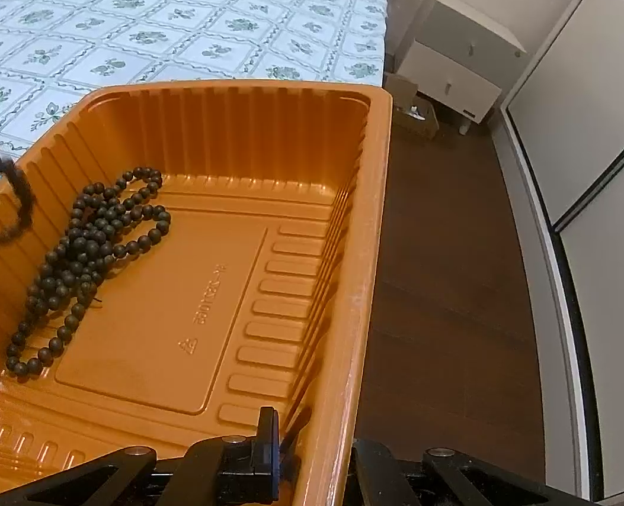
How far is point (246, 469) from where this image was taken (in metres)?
0.081

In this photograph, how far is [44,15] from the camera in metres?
0.450

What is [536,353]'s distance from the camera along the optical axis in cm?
113.2

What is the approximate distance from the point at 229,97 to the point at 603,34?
169.0 centimetres

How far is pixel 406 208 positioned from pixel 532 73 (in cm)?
109.0

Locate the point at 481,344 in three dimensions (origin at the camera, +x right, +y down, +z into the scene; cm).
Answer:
(44.0, 22.6, 106.9)

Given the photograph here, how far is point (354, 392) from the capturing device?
0.383 ft

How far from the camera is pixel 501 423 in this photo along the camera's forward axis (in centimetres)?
93.6

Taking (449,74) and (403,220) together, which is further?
(449,74)

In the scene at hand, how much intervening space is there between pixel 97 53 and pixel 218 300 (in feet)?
1.188

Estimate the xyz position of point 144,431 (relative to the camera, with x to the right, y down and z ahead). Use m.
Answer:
(-0.073, 0.076, 0.172)

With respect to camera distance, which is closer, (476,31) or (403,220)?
(403,220)

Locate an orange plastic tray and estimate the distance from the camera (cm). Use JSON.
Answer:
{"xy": [347, 237], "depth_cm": 16.3}

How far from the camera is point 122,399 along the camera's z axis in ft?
0.596

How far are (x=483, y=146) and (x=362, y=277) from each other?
1874mm

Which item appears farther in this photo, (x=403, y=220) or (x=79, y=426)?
(x=403, y=220)

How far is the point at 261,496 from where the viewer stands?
0.260ft

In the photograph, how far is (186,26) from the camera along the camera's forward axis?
1.689 ft

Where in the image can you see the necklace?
(92,260)
